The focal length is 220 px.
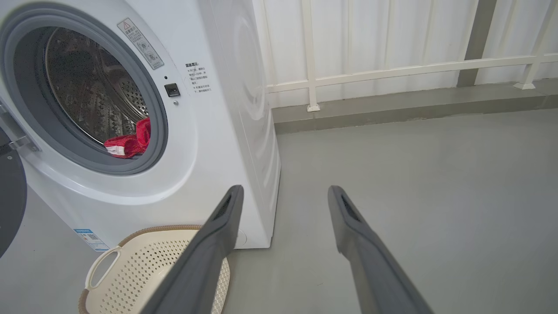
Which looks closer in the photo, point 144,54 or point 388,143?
point 144,54

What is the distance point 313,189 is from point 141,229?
554mm

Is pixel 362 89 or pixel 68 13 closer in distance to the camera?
pixel 68 13

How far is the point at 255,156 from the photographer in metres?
0.53

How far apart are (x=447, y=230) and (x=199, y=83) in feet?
2.31

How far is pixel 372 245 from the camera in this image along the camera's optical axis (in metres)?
0.07

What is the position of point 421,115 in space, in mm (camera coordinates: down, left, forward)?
(-200, -724, 1074)

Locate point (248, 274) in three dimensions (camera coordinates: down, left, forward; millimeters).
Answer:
(316, 80, 561)

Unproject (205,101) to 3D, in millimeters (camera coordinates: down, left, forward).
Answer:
(-94, 128, 376)

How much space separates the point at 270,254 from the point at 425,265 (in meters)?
0.39

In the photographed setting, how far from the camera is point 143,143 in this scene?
1.732 ft

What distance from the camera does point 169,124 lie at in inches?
16.86

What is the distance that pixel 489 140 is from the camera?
2.747 feet

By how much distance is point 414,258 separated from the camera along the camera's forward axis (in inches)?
20.53

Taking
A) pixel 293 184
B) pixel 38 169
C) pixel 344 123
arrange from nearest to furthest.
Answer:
pixel 38 169 → pixel 293 184 → pixel 344 123

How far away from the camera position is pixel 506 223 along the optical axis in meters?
0.55

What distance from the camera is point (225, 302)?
511 mm

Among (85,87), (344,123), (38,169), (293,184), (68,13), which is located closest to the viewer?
(68,13)

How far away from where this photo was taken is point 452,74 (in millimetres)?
1147

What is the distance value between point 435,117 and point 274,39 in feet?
3.02

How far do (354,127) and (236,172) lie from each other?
2.794ft
